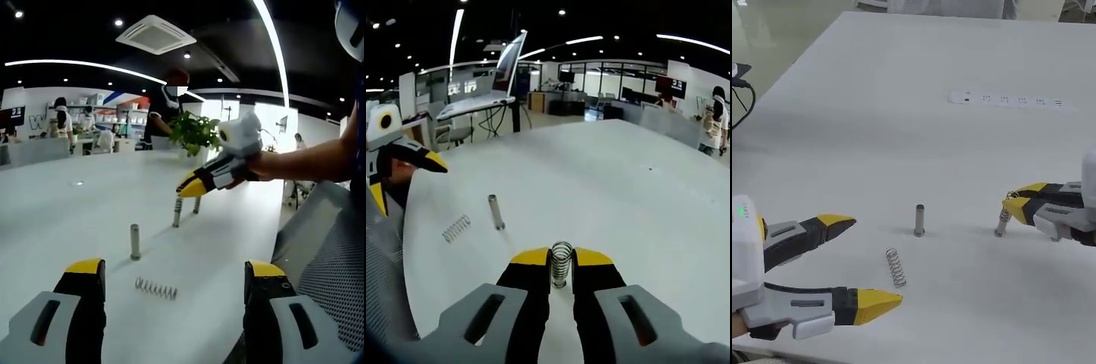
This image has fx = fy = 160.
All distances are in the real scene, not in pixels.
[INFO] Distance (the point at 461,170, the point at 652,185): 18.6 inches
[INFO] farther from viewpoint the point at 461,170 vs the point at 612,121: the point at 612,121
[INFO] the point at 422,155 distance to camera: 7.6 inches
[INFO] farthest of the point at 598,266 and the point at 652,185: the point at 652,185
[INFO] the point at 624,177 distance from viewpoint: 14.0 inches
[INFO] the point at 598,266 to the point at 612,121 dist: 42.7 inches
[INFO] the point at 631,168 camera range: 15.8 inches
